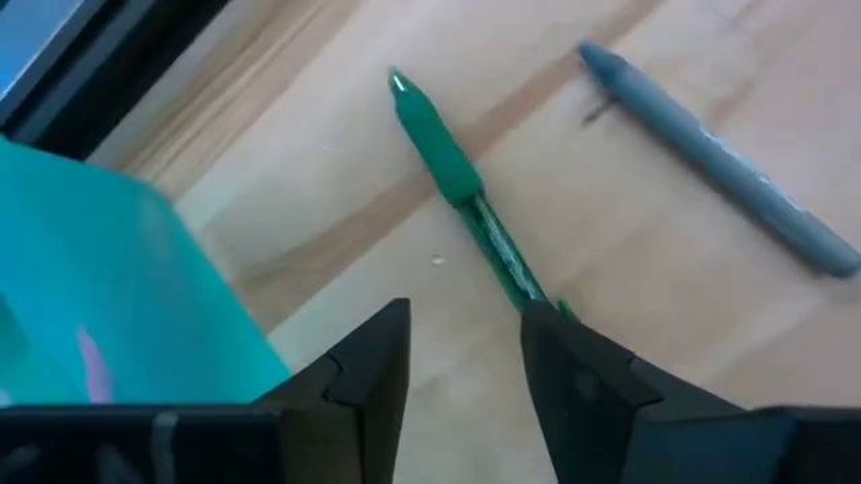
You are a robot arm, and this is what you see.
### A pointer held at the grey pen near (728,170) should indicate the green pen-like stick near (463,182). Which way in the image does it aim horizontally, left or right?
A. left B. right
A

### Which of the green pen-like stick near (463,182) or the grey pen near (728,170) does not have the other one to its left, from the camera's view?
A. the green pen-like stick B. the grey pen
A

